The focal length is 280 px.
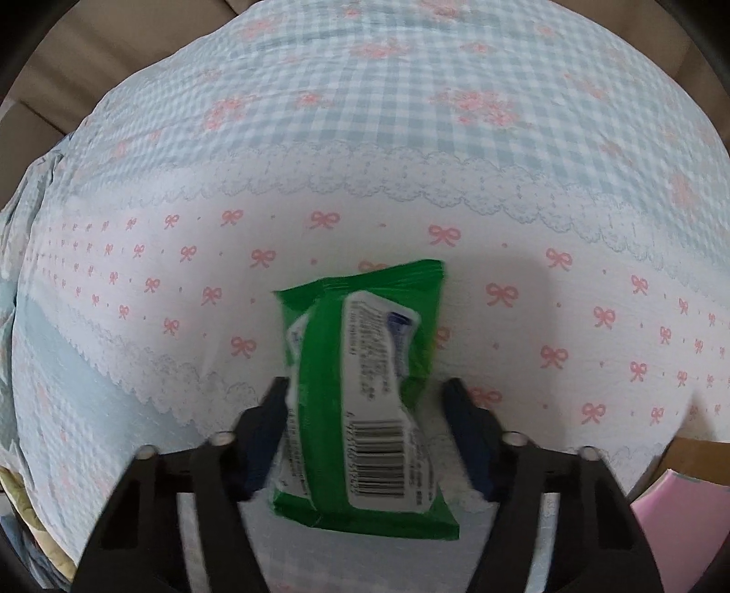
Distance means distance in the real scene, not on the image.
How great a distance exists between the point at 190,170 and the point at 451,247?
0.641 ft

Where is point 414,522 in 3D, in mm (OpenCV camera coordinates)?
(17, 73, 75)

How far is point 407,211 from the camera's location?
132 millimetres

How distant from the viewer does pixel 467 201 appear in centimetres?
12.7

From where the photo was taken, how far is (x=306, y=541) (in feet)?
0.358

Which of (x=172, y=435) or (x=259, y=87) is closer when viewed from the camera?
(x=172, y=435)

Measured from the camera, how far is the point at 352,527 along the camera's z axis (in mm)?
75

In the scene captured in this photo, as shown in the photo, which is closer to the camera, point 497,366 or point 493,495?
point 493,495

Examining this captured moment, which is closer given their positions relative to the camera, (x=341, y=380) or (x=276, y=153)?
(x=341, y=380)

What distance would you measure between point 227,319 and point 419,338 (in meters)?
0.101

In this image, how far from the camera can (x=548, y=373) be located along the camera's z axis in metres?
0.106

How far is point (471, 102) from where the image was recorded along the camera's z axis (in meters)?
0.137

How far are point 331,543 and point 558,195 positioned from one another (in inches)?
8.75

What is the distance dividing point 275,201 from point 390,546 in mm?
194

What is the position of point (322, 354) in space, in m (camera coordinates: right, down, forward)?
(-0.014, 0.015, 0.092)

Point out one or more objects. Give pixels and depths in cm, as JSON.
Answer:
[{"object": "green wipes packet", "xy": [365, 388], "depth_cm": 8.6}, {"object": "bed", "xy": [152, 137], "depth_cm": 18.9}]

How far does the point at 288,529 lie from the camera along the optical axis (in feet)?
0.368

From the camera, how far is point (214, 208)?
15.4 centimetres
